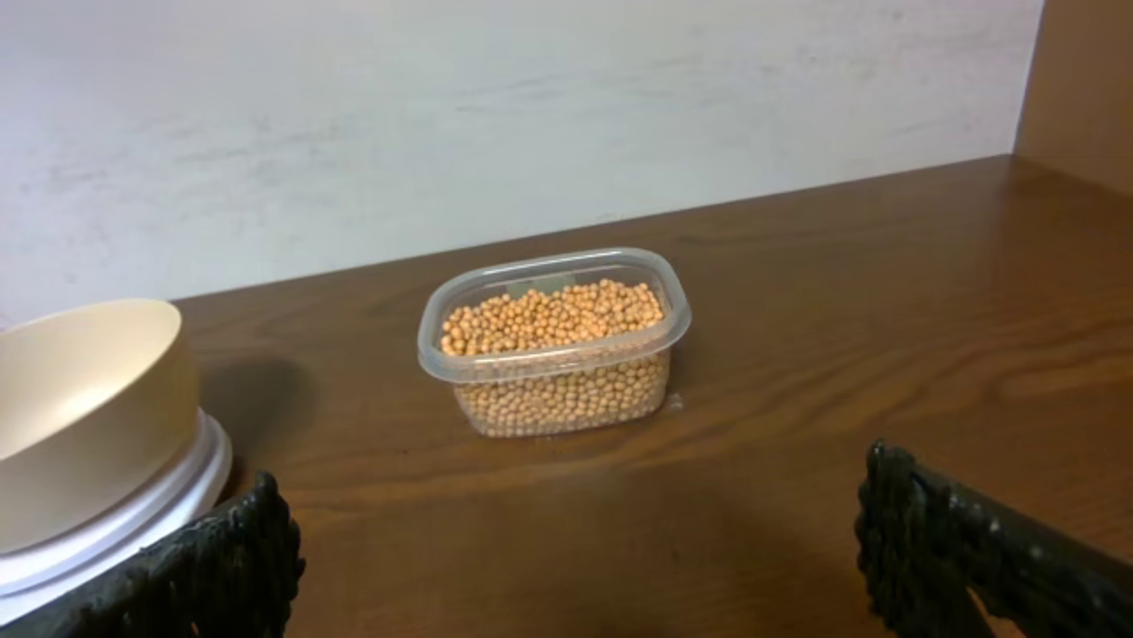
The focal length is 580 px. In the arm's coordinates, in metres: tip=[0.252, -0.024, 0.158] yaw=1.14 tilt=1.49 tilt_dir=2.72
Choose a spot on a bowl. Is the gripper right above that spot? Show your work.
Bowl: pixel (96, 362)
Where the gripper would land: below the image
Offset right in the image ≈ -0.320 m
Offset up in the image ≈ 0.241 m
Image right, in the arm's axes = (cos(yaw), sin(yaw)) = (cos(1.14), sin(1.14)) = (0.418, 0.909)
Image up, in the arm's axes = (-sin(yaw), cos(yaw)) = (-0.909, 0.418)
Move = offset right × image right + offset up × image up = -0.320 × (0.418, 0.909) + 0.241 × (-0.909, 0.418) = (-0.353, -0.190) m
Target = tip + move = (0.252, -0.024) + (-0.353, -0.190) = (-0.101, -0.214) m
Length of the move = √((-0.353)² + (-0.190)²) = 0.401 m
Lined up (within 0.02 m)? 0.401 ≥ 0.02, so no
